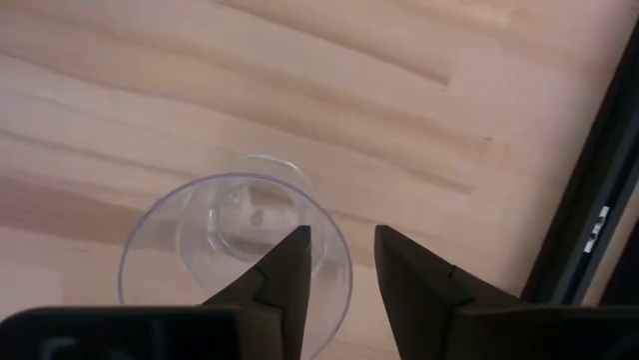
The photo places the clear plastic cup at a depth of 188 mm.
